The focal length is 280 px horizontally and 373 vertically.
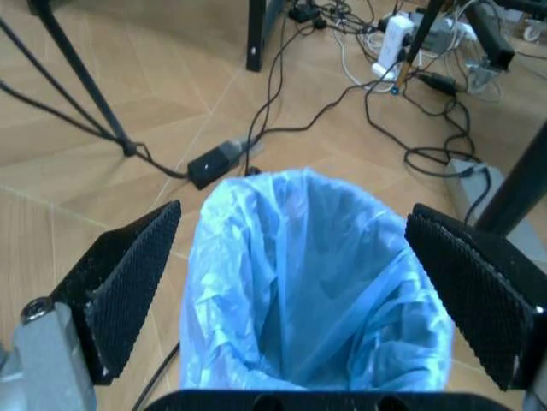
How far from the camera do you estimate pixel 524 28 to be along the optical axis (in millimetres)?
1622

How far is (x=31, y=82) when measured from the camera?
2.783 feet

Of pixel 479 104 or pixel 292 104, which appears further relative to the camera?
pixel 479 104

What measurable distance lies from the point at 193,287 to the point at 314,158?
0.592 m

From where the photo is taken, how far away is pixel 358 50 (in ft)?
4.099

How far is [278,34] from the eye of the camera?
4.100ft

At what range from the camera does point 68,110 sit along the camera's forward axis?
80.7 centimetres

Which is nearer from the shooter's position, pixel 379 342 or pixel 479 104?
pixel 379 342

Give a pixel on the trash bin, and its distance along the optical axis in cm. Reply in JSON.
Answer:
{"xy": [308, 282], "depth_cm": 38.9}

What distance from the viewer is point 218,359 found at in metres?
0.219

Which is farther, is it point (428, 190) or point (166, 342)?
point (428, 190)

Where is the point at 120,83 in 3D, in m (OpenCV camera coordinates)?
(-0.494, -0.304, 0.897)

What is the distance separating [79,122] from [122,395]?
0.588m

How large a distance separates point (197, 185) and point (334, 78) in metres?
0.676

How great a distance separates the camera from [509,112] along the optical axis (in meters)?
1.078

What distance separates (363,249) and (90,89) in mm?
582

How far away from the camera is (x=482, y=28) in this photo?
1.154 metres

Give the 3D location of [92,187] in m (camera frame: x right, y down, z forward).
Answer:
(-0.421, -0.037, 0.644)
